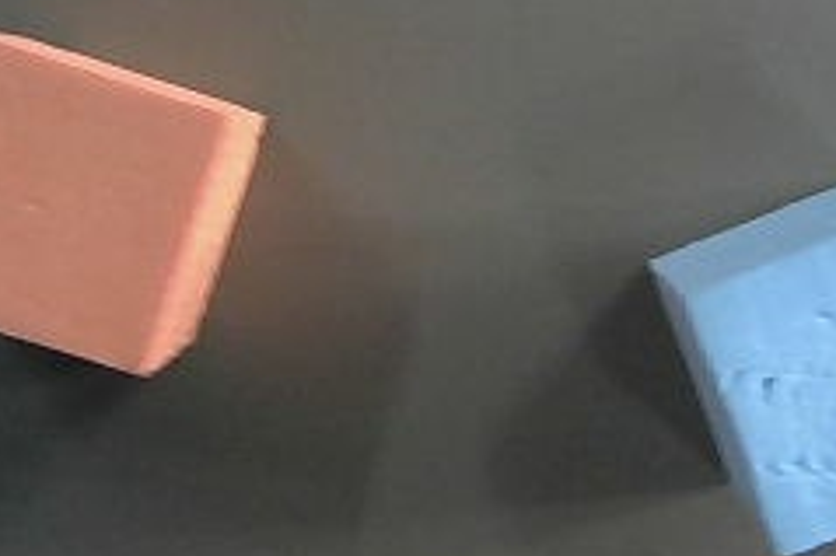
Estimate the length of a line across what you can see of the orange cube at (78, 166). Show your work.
Real span ≈ 6.1 cm
Endpoints: (25, 336), (111, 66)
Span in the image = sqrt((111 - 25)^2 + (336 - 66)^2) = 283 px
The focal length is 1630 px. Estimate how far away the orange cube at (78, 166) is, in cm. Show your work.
Depth = focal length * real span / span in the image = 1630 * 6.1 / 283 = 35.1 cm
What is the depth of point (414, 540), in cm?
40.8
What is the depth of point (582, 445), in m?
0.409
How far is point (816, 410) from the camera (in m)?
0.349
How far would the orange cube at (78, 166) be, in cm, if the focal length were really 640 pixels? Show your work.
Depth = focal length * real span / span in the image = 640 * 6.1 / 283 = 13.8 cm
